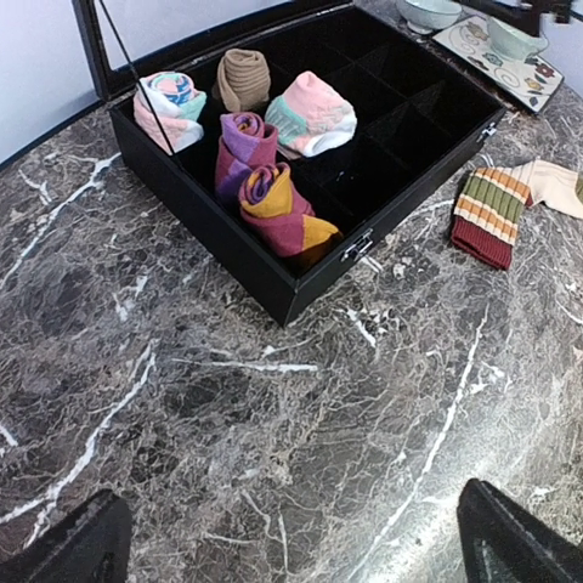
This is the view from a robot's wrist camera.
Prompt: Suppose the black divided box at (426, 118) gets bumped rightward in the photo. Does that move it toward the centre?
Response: No

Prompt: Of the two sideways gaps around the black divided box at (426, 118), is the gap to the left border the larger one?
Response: Yes

